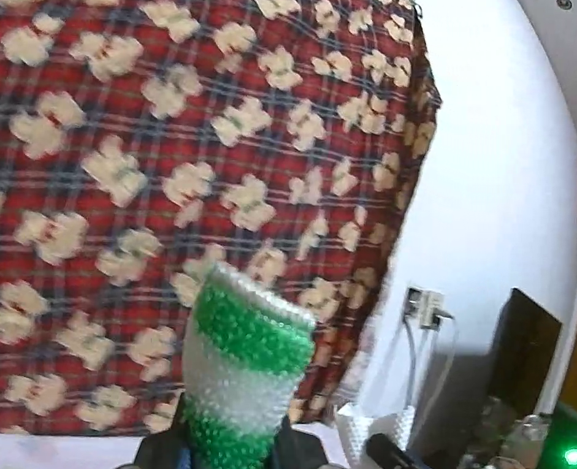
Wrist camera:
I'd like the distance from the camera to point <240, 72>. In millimetres, please. Leave out the unit. -> 483
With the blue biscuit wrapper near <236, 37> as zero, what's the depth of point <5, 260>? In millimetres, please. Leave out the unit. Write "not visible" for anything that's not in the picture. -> not visible
Can you see a green-and-white striped soft cloth? Yes or no? -> yes
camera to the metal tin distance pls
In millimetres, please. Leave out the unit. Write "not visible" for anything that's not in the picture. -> not visible
